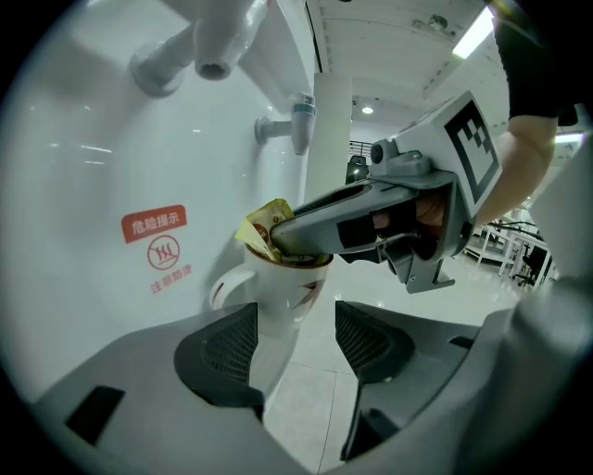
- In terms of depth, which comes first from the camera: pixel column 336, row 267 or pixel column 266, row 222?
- Pixel column 266, row 222
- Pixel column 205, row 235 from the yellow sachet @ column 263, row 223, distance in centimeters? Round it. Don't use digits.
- Five centimetres
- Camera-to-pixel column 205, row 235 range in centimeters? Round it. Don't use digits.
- Nine centimetres
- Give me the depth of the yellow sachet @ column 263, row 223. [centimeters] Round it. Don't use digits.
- Twelve centimetres
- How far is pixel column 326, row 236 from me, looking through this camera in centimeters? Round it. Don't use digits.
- Eleven centimetres
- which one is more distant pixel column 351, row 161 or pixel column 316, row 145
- Pixel column 351, row 161
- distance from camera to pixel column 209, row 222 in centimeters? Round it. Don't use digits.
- Nine centimetres
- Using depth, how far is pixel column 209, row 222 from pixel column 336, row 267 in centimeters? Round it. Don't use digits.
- One hundred thirty-four centimetres
